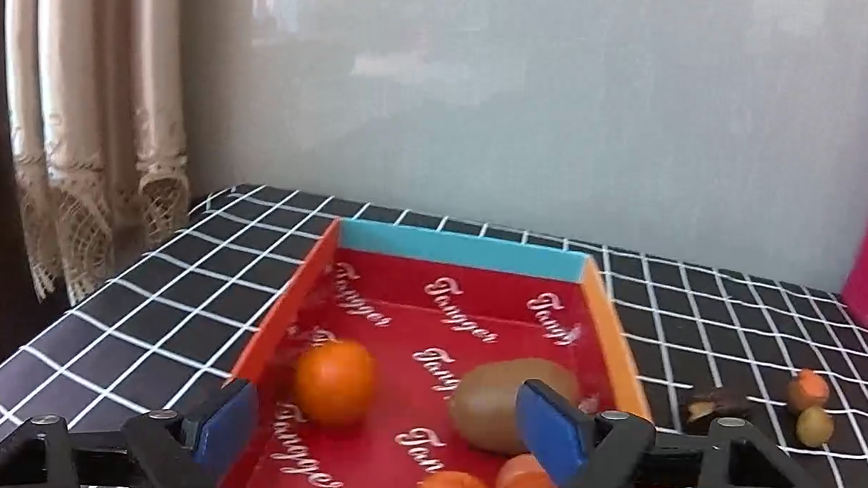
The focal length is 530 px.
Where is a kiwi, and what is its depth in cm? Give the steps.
Pixel: (481, 409)
Opposite edges: (468, 441), (547, 360)
Size in the image = sqrt((547 - 468)**2 + (441 - 360)**2) = 113 px
Physical size ~ 5.3 cm
Depth = focal length * physical size / size in the image = 530 * 5.3 / 113 = 24.9 cm
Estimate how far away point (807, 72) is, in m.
0.38
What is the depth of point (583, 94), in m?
0.47
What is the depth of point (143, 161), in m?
0.55
